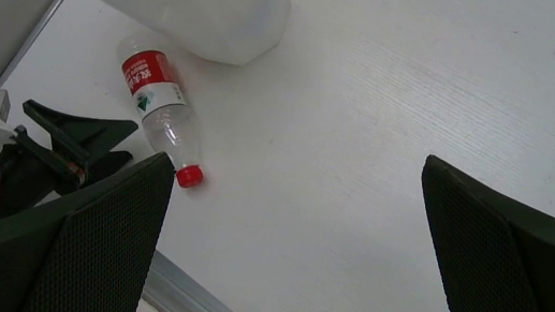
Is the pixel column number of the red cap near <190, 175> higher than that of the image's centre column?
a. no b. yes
a
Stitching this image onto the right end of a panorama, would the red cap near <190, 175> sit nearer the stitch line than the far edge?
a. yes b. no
a
